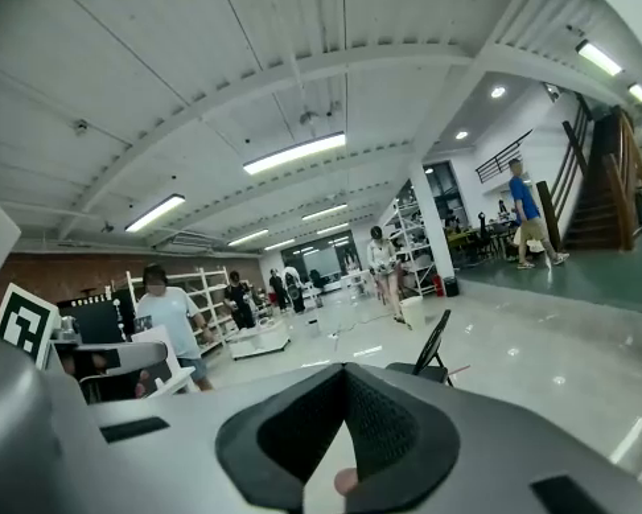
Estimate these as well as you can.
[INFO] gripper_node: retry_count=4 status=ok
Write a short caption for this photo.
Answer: A wide-angle view from a gripper of people in a large, bright indoor workspace.
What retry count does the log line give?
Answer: The log line gives a retry count of 4.
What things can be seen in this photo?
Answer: There are several people, white shelves, a black folding chair, ceiling lights, a staircase and the gripper's dark jaws.
Q: distance between the spot at pixel x=381, y=143 and the chair seen at x=433, y=346? (Unit: metres) Reply in plain English.
Answer: Around 3.35 m.
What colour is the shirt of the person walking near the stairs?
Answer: Blue
